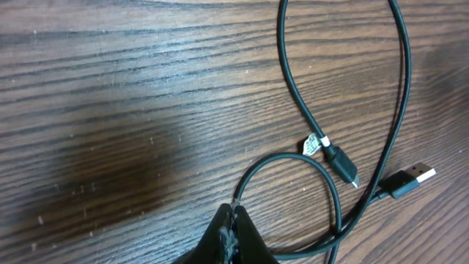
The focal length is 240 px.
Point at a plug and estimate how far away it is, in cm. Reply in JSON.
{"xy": [398, 184], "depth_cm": 15.3}
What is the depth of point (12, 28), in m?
0.09
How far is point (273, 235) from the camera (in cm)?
13.6
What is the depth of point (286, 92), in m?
0.14
